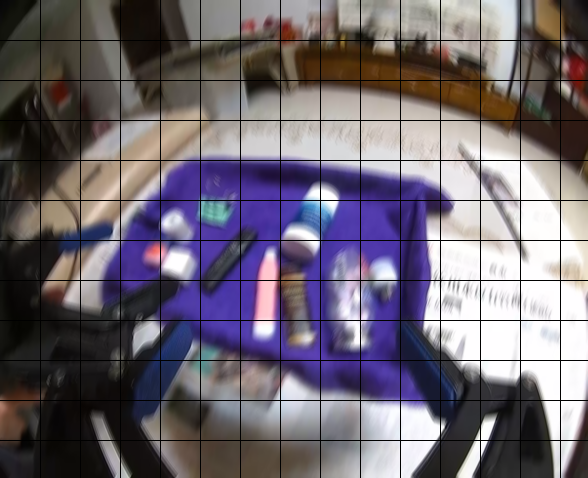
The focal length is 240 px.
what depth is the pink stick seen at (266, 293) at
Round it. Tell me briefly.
I'd estimate 21 centimetres.
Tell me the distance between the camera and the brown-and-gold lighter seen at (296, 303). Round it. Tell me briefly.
That's 20 centimetres.
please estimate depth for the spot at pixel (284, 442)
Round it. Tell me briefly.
It's about 14 centimetres away.
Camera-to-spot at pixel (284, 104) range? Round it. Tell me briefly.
Close to 158 centimetres.
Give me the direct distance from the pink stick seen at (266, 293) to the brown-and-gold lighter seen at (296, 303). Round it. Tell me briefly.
I get 3 centimetres.
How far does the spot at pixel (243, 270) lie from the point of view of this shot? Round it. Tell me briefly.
Close to 24 centimetres.
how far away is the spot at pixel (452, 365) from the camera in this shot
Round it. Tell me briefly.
It's roughly 6 centimetres from the lens.
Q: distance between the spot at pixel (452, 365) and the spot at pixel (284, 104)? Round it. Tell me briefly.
They're about 184 centimetres apart.
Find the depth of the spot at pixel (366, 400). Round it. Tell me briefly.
Roughly 15 centimetres.
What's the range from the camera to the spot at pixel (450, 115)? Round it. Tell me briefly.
It's 134 centimetres away.
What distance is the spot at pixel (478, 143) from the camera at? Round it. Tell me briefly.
I'd estimate 111 centimetres.
